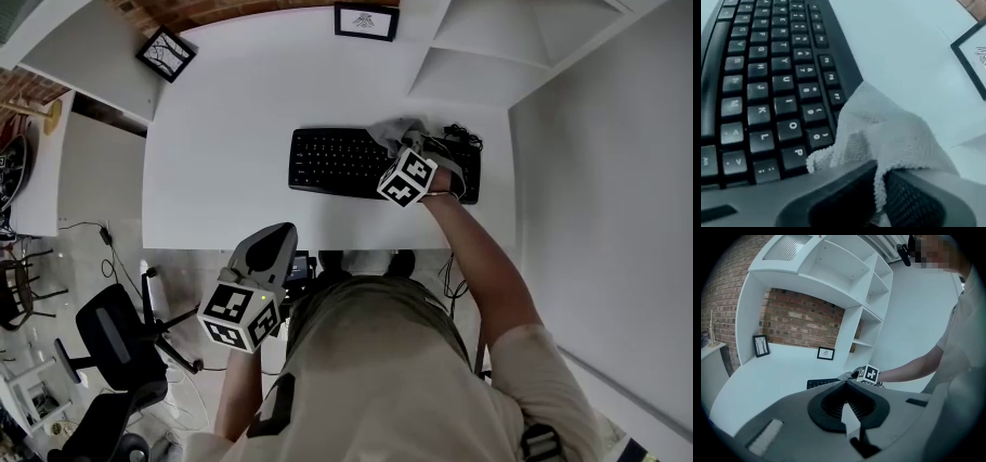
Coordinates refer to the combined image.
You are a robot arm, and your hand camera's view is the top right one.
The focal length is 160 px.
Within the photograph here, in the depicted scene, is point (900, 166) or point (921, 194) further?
point (900, 166)

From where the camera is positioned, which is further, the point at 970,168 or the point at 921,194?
the point at 970,168

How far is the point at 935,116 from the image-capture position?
18.6cm

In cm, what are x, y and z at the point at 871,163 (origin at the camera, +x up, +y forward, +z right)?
(-3.4, 10.8, 1.8)

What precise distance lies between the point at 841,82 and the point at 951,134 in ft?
0.498

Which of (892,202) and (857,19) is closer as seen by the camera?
(892,202)

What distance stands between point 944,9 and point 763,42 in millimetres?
412

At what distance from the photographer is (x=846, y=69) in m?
0.151

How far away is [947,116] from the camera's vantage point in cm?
19.2

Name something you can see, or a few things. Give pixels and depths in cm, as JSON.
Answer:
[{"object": "cloth", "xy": [885, 132], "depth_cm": 11.8}, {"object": "keys", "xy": [762, 87], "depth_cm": 12.5}]

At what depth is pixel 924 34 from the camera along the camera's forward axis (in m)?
0.278

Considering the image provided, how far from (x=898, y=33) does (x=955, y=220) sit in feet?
0.904

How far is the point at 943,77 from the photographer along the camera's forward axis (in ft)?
0.765

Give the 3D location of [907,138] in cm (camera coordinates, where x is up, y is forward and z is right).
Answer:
(-1.8, 10.9, 4.4)

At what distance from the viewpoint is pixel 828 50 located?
0.156m

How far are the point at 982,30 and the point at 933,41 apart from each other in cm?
11.6

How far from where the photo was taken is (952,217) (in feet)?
0.151

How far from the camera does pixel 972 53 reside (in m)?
0.257
